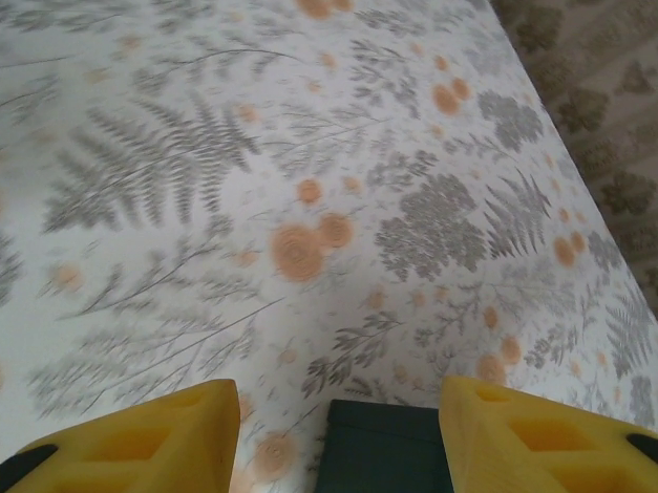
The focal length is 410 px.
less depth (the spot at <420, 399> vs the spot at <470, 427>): the spot at <470, 427>
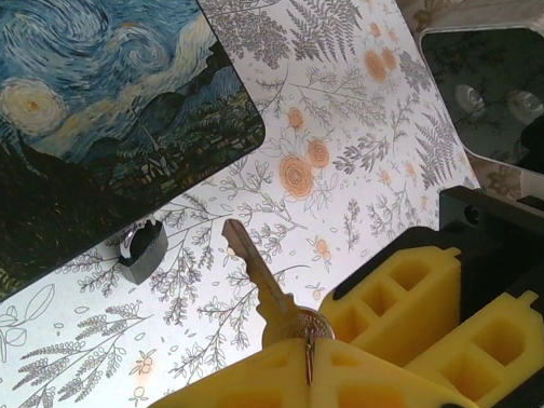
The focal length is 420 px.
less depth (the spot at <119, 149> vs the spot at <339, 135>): the spot at <119, 149>
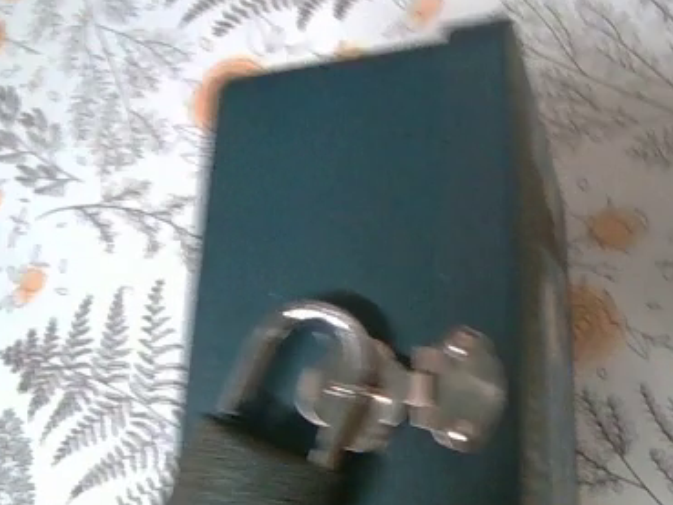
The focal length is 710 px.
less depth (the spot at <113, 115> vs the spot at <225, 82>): the spot at <225, 82>
